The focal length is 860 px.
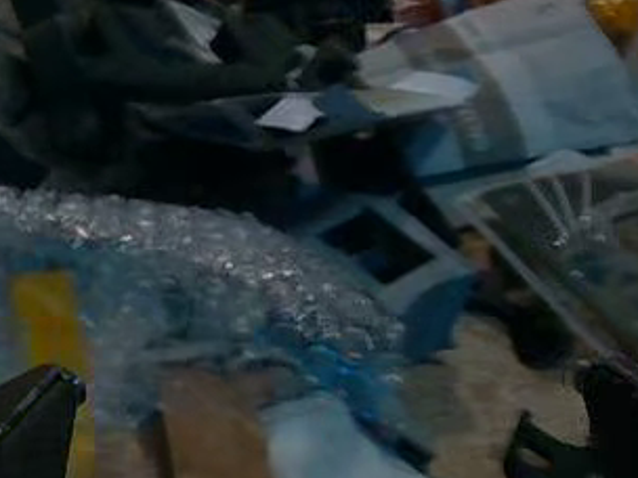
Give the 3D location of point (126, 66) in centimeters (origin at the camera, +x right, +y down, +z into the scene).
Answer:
(-6.8, -6.2, 30.6)

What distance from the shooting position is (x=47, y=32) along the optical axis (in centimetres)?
29.0

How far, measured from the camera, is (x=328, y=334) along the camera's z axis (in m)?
0.255

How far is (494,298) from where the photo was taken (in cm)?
34.7

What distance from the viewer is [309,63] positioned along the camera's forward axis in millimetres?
481

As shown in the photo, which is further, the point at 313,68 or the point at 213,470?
the point at 313,68

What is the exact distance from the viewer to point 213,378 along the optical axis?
244 millimetres

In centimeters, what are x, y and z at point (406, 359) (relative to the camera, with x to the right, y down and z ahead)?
(3.0, 4.1, 29.4)

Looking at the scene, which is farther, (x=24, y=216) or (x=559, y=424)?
(x=559, y=424)

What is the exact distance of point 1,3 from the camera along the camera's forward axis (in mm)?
350

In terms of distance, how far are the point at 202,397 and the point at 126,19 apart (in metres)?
0.148

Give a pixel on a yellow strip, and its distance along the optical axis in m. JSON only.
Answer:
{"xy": [49, 326], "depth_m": 0.217}

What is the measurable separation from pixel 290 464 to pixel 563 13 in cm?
37.1

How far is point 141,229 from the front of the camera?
23.6 centimetres

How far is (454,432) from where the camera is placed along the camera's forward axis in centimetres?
27.9

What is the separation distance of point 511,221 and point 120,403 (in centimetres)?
18.7

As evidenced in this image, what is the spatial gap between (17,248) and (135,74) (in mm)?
107

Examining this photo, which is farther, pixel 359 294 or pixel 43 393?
pixel 359 294
